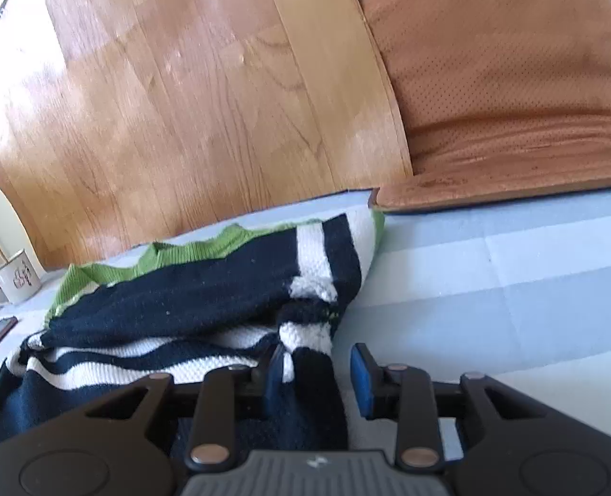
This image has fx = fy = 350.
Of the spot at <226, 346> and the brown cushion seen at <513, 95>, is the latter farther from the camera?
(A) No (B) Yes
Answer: (B)
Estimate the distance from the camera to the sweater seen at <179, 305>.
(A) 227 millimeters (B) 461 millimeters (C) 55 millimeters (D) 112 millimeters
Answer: (A)
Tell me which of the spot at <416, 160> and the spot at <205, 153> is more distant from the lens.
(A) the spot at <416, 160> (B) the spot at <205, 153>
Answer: (B)
